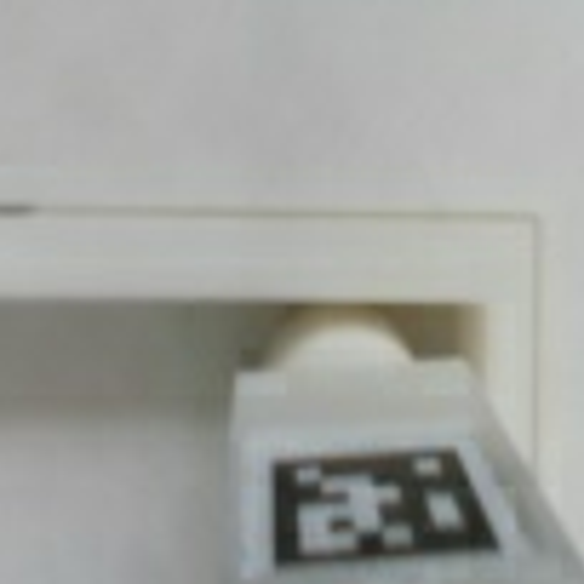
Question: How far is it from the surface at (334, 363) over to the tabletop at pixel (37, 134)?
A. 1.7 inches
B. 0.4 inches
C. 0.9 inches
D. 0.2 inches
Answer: A

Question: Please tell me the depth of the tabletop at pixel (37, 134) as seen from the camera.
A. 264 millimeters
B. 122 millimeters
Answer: B

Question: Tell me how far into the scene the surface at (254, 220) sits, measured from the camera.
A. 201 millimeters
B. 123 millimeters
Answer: B

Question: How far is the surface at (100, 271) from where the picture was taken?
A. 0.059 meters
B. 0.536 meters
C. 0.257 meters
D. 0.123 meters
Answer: D

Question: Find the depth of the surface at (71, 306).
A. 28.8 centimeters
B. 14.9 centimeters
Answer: B

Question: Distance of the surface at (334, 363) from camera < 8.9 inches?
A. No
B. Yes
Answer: B

